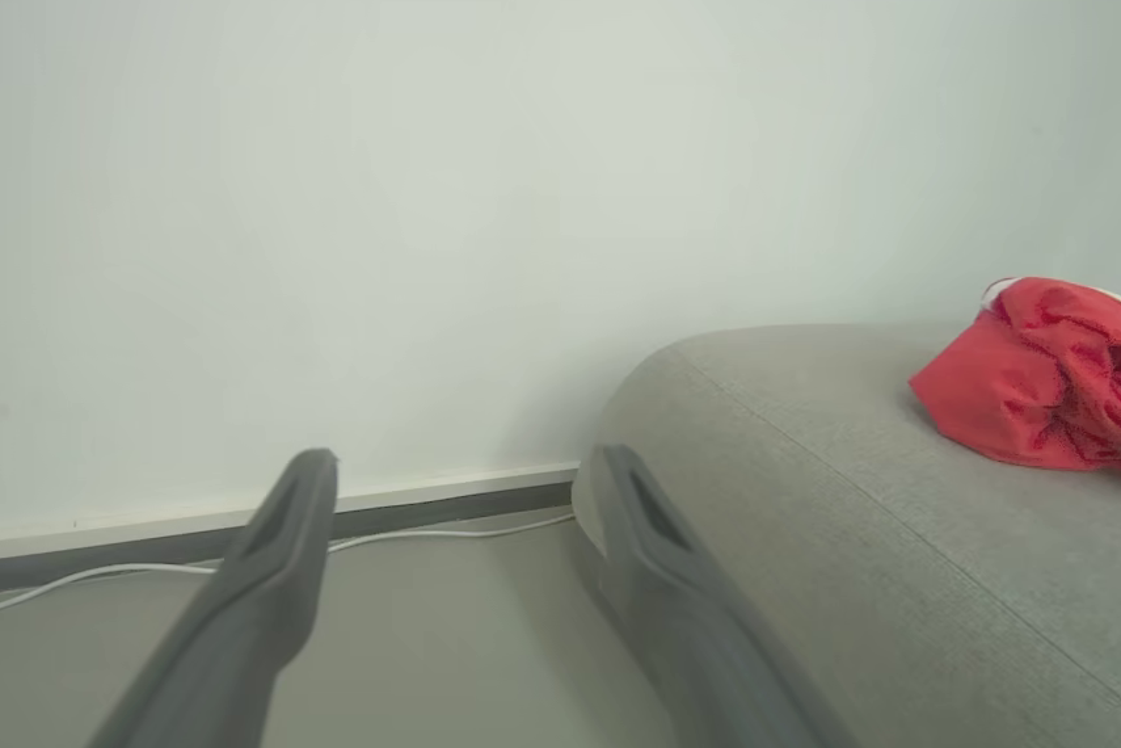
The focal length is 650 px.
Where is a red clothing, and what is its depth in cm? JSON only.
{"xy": [1073, 385], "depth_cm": 42.8}
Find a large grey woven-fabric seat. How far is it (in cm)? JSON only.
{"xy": [1044, 623], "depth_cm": 36.3}
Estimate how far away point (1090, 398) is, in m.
0.421
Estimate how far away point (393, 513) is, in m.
0.802
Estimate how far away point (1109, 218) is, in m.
1.093
